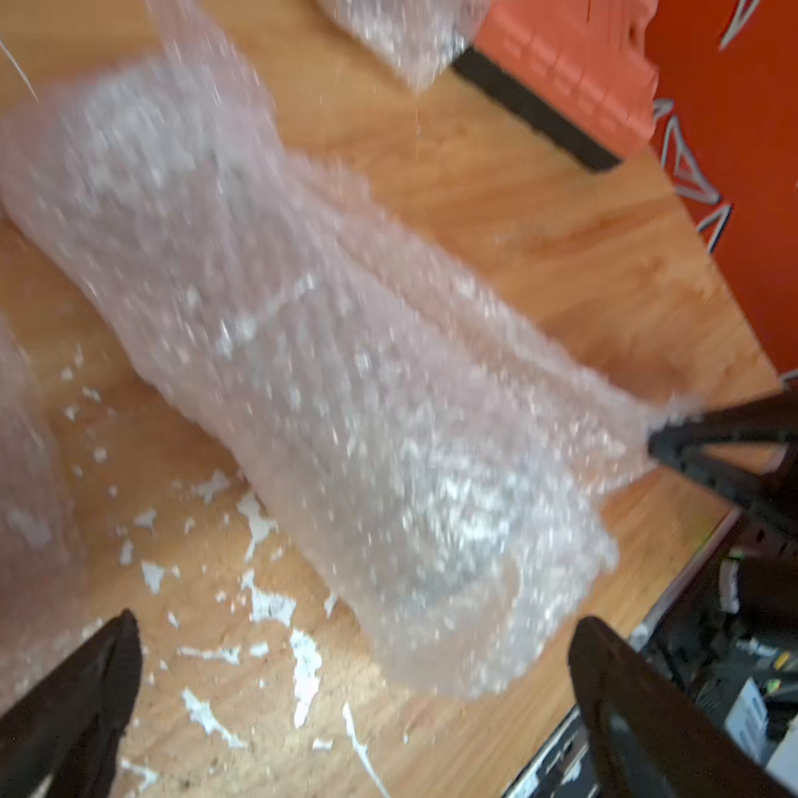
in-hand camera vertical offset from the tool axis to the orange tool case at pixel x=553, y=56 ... 146mm up.
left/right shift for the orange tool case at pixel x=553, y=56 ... 152mm to the right.
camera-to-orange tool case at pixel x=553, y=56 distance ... 350mm.
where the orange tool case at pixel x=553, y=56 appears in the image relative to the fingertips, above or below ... Above.
